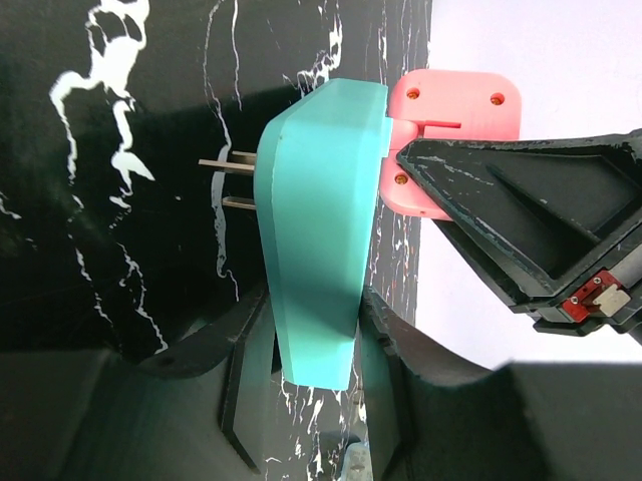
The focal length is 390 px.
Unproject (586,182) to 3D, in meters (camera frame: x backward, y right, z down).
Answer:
(-0.145, 0.099, -0.023)

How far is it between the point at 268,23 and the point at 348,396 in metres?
0.242

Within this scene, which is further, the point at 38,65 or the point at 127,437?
the point at 38,65

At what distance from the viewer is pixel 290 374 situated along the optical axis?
172 mm

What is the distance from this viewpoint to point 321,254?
0.115 m

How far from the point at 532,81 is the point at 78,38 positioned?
470 mm

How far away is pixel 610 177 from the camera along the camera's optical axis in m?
0.143

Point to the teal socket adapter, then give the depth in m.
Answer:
[316,220], 0.106 m

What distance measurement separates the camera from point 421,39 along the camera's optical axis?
391mm

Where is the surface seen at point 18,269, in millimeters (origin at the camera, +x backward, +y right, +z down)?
(-85, -67, 5)

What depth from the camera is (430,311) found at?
50.2 cm

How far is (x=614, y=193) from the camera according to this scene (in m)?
0.142

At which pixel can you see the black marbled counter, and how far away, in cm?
[91, 261], 10.0 cm

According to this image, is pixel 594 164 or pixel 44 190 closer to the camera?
pixel 44 190

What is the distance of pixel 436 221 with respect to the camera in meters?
0.185

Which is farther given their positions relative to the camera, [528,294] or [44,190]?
[528,294]

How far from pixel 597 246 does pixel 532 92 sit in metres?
0.377

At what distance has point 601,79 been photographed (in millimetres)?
409

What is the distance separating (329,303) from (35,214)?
84 millimetres
